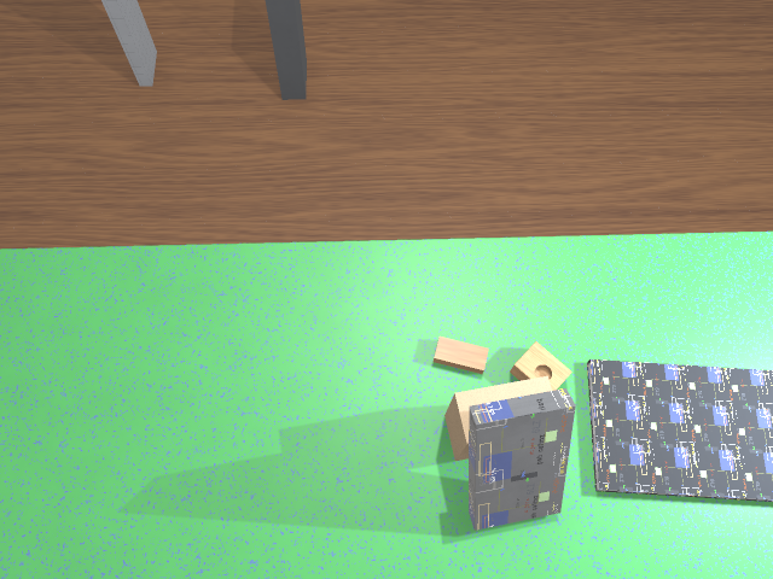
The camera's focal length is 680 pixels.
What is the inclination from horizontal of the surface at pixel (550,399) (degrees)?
30 degrees
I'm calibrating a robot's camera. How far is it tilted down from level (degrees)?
66 degrees
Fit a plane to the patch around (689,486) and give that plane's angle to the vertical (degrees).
90 degrees
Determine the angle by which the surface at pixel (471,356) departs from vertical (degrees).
90 degrees
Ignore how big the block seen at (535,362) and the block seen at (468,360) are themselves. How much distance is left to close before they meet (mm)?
35 mm
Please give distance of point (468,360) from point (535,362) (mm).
88 mm
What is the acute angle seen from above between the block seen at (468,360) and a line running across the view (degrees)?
14 degrees
